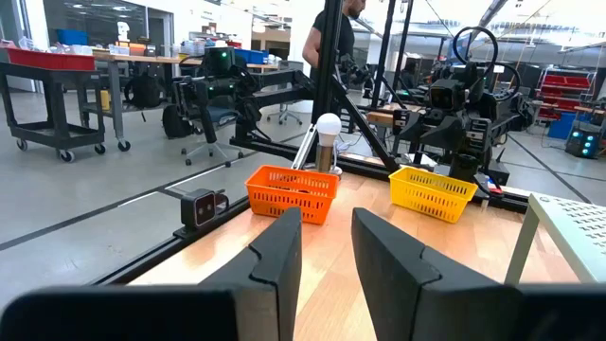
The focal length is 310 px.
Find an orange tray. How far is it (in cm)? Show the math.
Position in the image: (282, 193)
Opposite edges: (246, 186), (331, 200)
Size in the image = sqrt((331 - 246)^2 + (200 - 186)^2) = 86 px
Actual size ≈ 14.0 cm
Distance = focal length * actual size / size in the image = 310 * 14.0 / 86 = 50.5 cm
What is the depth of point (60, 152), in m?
3.00
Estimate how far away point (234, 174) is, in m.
3.03
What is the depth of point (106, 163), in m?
2.96
